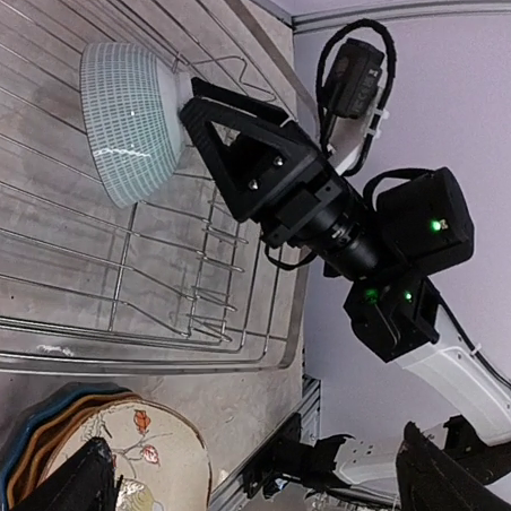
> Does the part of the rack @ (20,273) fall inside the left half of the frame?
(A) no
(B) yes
B
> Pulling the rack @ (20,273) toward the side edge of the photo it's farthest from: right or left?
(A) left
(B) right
B
